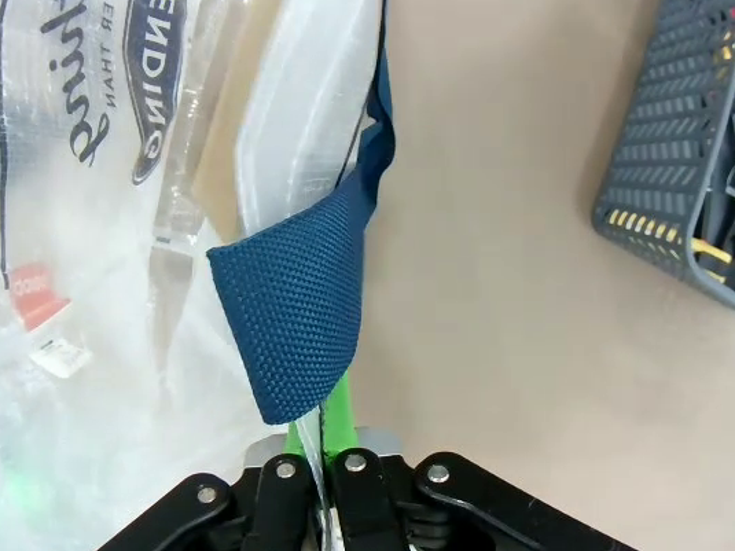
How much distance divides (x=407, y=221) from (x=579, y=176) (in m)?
0.139

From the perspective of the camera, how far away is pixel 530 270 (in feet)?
1.202

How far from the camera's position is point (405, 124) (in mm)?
347

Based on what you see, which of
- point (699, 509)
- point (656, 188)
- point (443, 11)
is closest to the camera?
point (656, 188)

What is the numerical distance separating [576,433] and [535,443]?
0.039 meters

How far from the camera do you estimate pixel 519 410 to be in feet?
1.269

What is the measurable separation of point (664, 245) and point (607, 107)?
159 mm

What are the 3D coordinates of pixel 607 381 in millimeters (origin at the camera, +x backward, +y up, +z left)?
(-384, -90, -205)

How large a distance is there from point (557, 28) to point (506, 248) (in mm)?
180

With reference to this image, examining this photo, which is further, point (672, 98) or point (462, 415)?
point (462, 415)

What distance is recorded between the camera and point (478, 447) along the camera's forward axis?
1.288 ft

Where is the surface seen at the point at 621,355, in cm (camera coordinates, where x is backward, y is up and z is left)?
(-38.0, -6.7, -21.5)

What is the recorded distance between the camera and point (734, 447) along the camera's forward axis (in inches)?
15.87

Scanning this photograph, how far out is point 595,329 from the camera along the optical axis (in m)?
0.376

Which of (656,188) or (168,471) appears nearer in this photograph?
(656,188)

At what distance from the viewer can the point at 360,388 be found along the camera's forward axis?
1.250 ft

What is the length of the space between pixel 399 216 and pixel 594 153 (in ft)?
0.531

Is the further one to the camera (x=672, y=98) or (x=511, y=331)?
(x=511, y=331)

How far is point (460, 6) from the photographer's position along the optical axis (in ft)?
1.085

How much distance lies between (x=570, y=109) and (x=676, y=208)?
14.3cm

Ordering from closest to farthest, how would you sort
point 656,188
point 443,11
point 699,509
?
point 656,188 → point 443,11 → point 699,509

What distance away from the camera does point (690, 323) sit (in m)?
0.376

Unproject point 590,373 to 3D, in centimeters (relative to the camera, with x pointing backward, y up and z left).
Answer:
(-38.2, -8.1, -18.6)
